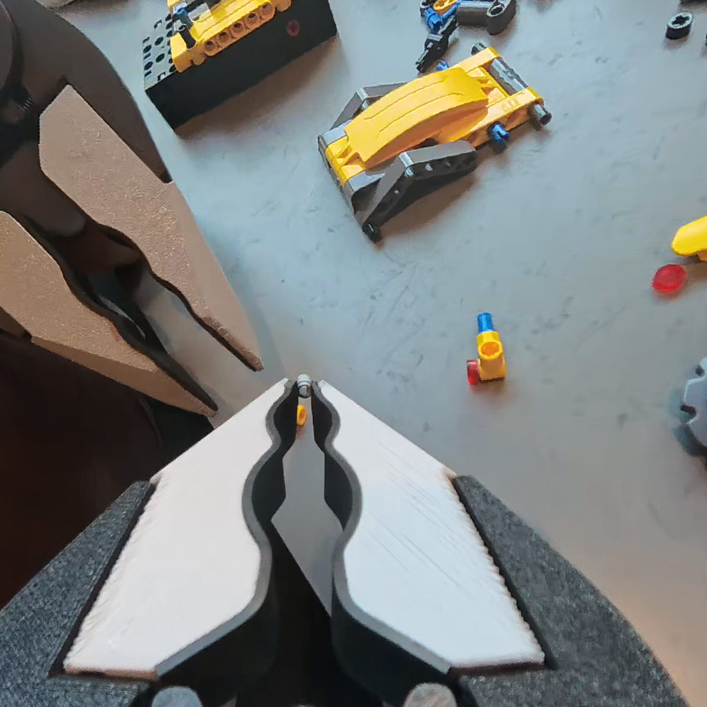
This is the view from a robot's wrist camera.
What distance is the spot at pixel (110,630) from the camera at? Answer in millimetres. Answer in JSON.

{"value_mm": 59}

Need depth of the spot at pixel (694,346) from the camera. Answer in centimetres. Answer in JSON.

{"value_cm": 15.6}

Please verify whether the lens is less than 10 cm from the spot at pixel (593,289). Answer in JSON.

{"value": false}

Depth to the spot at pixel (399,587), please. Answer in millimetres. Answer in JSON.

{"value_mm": 70}

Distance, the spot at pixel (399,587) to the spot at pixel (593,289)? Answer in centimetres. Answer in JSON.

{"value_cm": 13.6}

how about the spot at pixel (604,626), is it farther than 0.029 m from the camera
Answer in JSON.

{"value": true}

